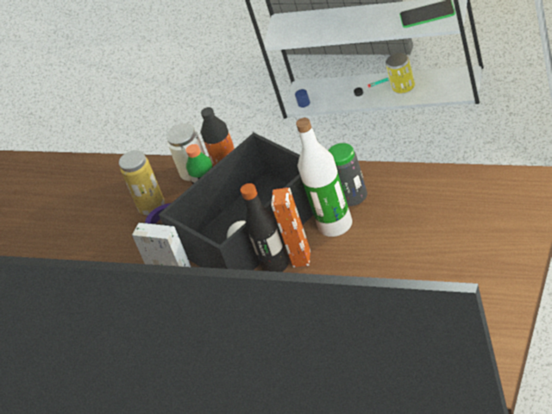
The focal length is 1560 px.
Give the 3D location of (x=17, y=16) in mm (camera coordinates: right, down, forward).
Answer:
(-946, -696, 5711)

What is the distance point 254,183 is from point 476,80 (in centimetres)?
144.7

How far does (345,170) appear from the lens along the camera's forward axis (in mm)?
3353

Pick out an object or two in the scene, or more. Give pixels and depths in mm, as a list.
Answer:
- box [291, 227]: 3258 mm
- jar [348, 172]: 3360 mm

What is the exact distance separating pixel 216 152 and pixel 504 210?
0.679 m

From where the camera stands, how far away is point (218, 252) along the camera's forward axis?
3282mm

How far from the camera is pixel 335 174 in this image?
329.1cm

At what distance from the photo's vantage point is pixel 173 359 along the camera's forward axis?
9.970 feet

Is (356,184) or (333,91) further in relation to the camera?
(333,91)

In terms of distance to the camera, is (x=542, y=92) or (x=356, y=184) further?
(x=542, y=92)

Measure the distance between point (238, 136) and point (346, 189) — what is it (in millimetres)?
1557

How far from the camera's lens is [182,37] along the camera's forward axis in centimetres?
536.5

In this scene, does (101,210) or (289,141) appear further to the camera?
(289,141)

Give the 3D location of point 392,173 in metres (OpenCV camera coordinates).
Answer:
(0.260, -0.074, 3.476)

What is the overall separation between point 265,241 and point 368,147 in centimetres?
150.6

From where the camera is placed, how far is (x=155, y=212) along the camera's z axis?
354.4 cm

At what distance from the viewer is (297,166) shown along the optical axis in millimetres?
3442

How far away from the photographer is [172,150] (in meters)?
3.564
